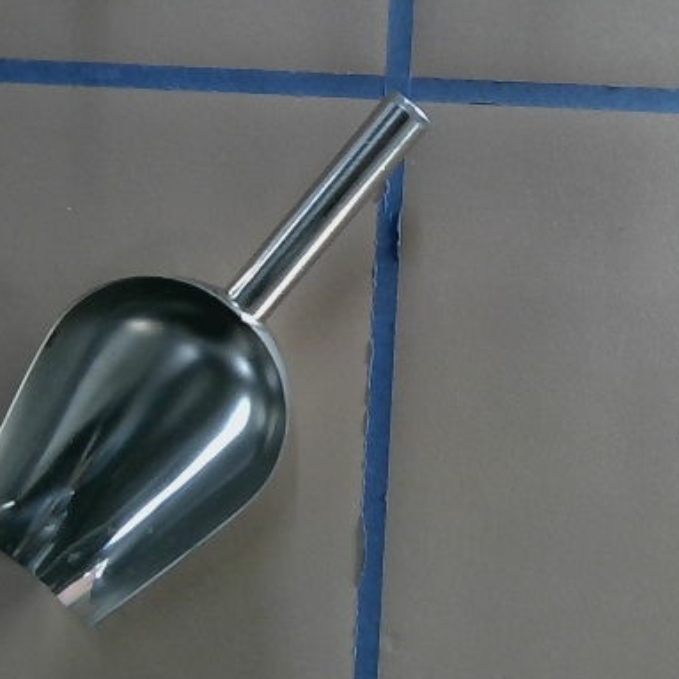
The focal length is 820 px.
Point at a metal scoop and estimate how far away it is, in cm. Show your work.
Position in the image: (133, 440)
Edge pixels: (23, 566), (413, 103)
Span in the image = sqrt((413 - 23)^2 + (566 - 103)^2) = 605 px
True span ≈ 23.1 cm
Distance = focal length * true span / span in the image = 820 * 23.1 / 605 = 31.3 cm
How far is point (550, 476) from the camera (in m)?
0.346
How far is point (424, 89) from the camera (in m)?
0.347
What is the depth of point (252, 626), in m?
0.347
